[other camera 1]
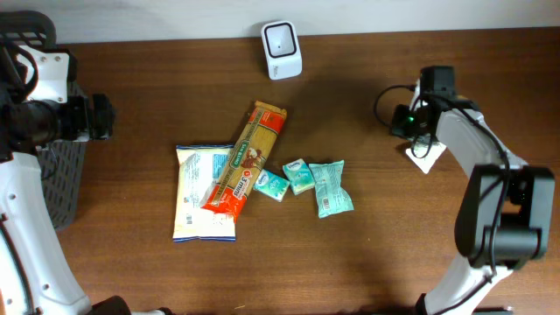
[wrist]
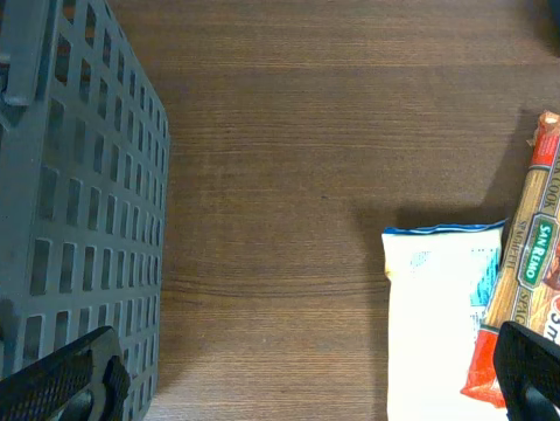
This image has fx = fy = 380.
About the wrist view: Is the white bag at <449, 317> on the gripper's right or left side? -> right
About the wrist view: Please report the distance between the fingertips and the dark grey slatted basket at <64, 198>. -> 0.163 meters
